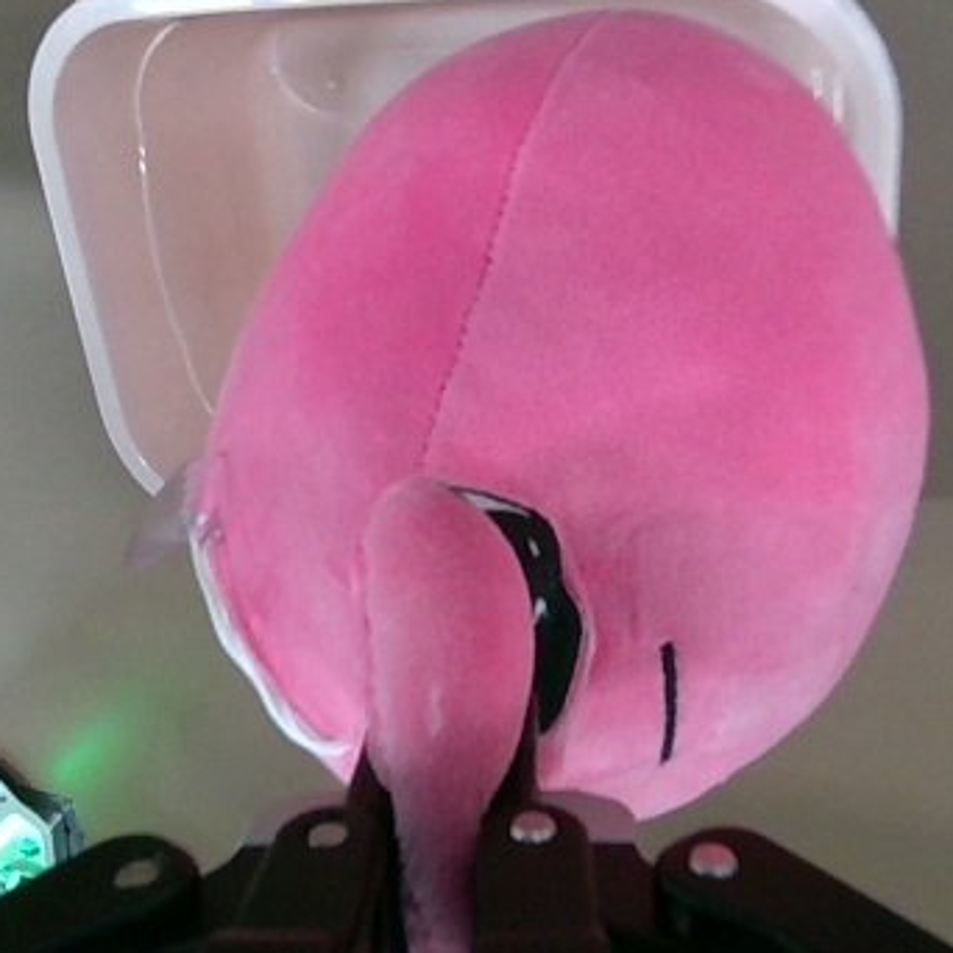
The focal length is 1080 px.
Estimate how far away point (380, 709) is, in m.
0.126
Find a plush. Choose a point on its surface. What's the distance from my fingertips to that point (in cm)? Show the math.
Where the fingertips would meet: pixel (456, 742), depth ≈ 16.4 cm
Plush: pixel (567, 444), depth ≈ 16.3 cm
Forward = object depth − fingertip depth = 16.3 − 16.4 = -0.1 cm
Right of the fingertips ≈ 1.7 cm
Down from the fingertips ≈ -4.5 cm
Straight-line distance = √(forward² + right² + down²) = √((-0.1)² + 1.7² + (-4.5)²) = 4.8 cm
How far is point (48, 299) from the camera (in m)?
0.651
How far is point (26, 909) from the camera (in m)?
0.103
